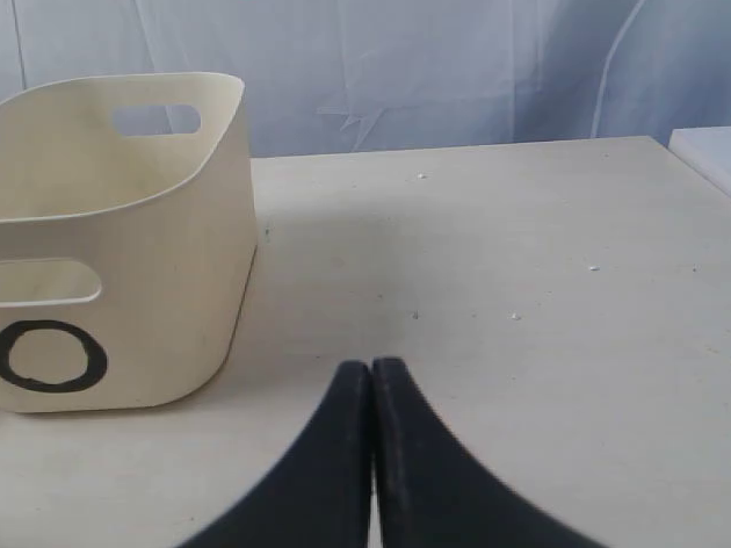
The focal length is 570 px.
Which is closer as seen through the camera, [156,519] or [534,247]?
[156,519]

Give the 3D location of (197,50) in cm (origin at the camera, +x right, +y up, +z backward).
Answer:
(-21.7, 28.9, -73.3)

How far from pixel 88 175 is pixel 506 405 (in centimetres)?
38.2

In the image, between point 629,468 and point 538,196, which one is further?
point 538,196

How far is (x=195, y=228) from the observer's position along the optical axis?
0.321 m

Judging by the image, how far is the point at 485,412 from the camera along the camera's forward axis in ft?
1.199

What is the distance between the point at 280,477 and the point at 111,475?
0.975ft

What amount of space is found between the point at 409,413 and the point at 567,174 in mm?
604

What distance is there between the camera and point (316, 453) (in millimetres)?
83

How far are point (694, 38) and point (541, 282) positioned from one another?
0.487m

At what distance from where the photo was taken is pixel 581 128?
80.2cm

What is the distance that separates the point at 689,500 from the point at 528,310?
0.168m

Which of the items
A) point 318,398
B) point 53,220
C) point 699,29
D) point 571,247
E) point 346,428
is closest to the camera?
point 346,428

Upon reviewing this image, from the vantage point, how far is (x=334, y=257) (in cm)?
50.9

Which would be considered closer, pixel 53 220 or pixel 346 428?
pixel 346 428

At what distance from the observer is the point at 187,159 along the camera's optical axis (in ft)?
1.704

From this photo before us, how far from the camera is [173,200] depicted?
293mm

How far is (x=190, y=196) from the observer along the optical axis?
0.308 meters

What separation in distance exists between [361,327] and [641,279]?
240 millimetres

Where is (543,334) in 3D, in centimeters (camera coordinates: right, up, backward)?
(13.1, -4.5, -42.4)

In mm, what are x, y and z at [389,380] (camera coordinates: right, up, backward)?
(4, -20, -106)

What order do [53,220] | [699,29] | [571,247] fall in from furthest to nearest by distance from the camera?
1. [699,29]
2. [571,247]
3. [53,220]

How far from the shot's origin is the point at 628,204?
58.3 cm
